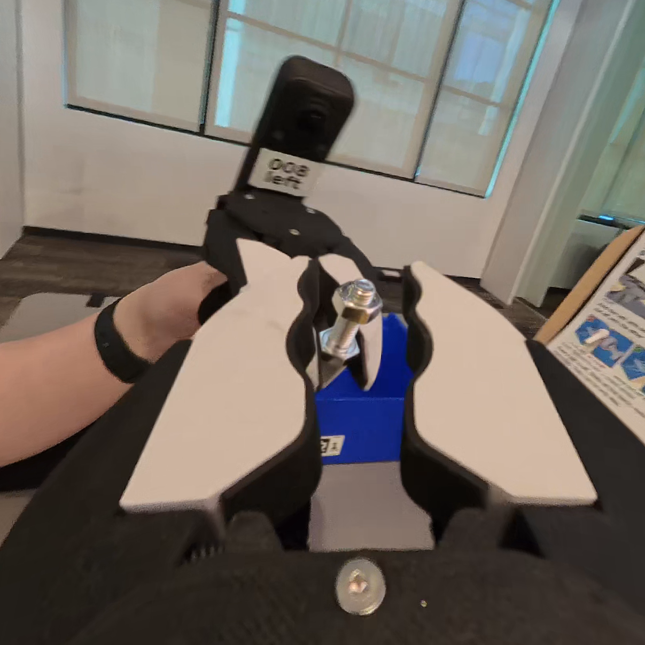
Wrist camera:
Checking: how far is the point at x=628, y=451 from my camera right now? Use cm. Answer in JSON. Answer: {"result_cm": 7}
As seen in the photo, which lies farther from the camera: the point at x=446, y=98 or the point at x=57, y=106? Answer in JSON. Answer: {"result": "point at x=446, y=98"}
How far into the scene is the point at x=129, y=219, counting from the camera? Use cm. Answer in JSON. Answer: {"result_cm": 277}
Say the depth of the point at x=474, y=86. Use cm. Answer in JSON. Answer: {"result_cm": 295}
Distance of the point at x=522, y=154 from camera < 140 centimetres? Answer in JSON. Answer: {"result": false}
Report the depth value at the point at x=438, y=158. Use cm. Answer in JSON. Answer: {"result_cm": 315}
